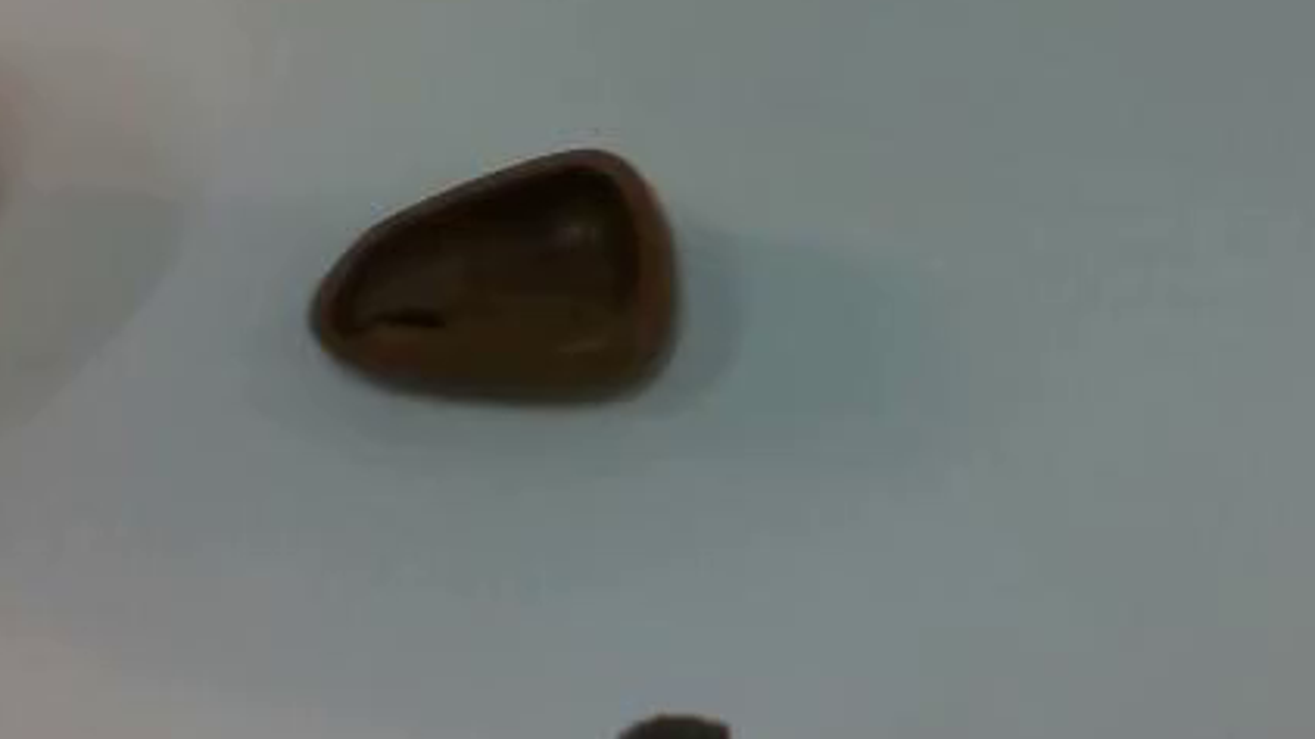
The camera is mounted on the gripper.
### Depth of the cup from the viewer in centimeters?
50.6 cm

